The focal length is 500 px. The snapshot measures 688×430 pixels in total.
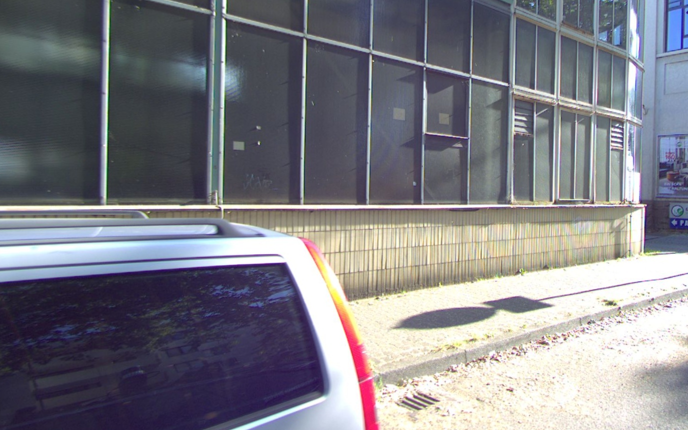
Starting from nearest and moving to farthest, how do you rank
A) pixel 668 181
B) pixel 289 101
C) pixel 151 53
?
pixel 151 53 → pixel 289 101 → pixel 668 181

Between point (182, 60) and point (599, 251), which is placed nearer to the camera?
point (182, 60)

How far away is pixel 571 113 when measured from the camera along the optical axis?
31.1 feet

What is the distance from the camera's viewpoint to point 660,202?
1979 centimetres

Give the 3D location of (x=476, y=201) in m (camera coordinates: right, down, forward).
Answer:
(2.07, -0.21, 7.61)

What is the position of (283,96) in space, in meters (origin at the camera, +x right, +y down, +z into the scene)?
(-0.69, -1.31, 5.66)

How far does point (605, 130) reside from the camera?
391 inches

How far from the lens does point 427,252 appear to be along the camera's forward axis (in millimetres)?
6902

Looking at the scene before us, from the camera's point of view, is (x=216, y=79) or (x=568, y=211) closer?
(x=216, y=79)

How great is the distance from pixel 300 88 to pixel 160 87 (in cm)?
155

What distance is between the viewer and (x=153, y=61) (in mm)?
4861

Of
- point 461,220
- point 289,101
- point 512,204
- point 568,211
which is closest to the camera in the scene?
point 289,101

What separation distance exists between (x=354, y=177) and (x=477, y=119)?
3485mm

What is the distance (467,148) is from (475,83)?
1.11 metres

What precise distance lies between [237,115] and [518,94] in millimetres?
5013

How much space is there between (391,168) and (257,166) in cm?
195

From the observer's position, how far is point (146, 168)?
4.85m

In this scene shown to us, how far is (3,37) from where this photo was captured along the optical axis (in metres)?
4.13

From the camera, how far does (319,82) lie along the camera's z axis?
5861mm

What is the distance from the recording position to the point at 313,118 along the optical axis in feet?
19.3

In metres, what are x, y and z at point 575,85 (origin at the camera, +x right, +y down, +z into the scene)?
(4.46, -2.40, 9.20)

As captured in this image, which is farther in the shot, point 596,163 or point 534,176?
point 596,163

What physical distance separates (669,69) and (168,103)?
21388 mm
